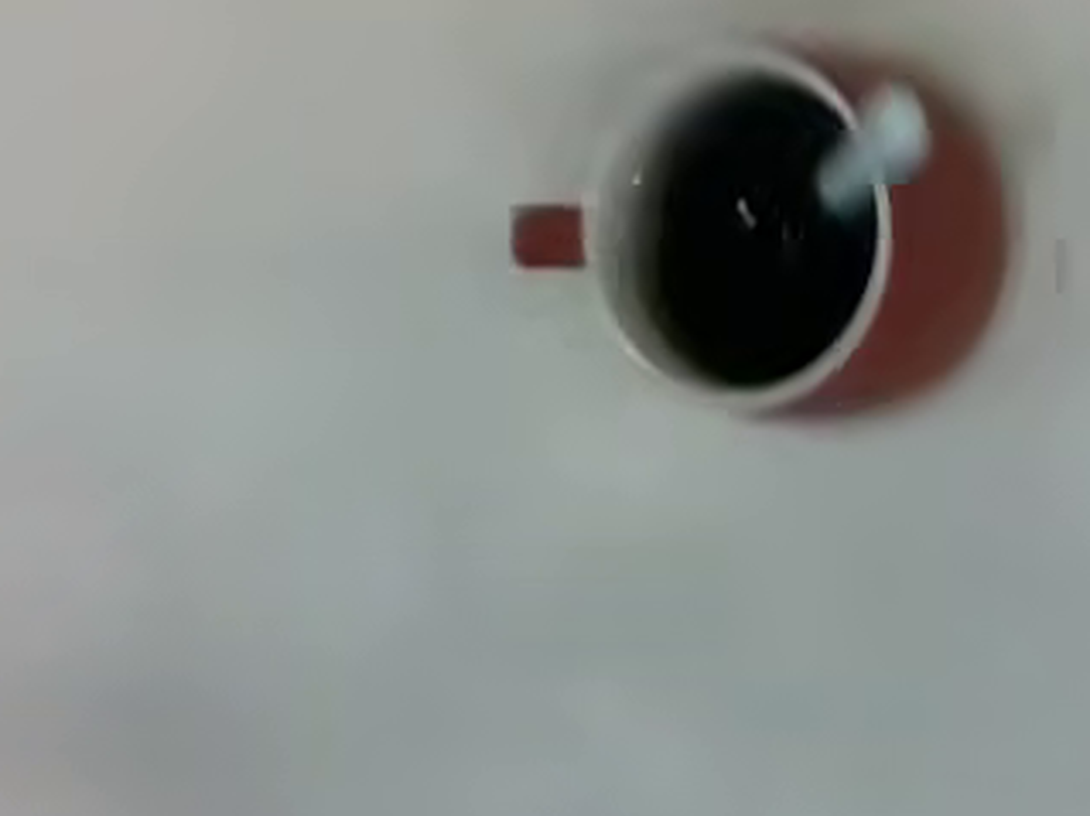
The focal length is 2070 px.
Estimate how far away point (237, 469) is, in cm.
66.2
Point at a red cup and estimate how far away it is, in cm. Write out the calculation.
Position in the image: (937, 278)
Edge pixels: (663, 95), (914, 393)
Size in the image = √((914 − 663)² + (393 − 95)²) = 390 px
Real size ≈ 10.2 cm
Distance from the camera = focal length × real size ÷ size in the image = 2070 × 10.2 ÷ 390 = 54.1 cm
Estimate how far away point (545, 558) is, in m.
0.621
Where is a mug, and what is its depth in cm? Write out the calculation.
Position in the image: (770, 305)
Edge pixels: (660, 92), (915, 391)
Size in the image = √((915 − 660)² + (391 − 92)²) = 393 px
Real size ≈ 10.2 cm
Distance from the camera = focal length × real size ÷ size in the image = 2070 × 10.2 ÷ 393 = 53.7 cm
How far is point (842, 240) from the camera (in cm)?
51.0
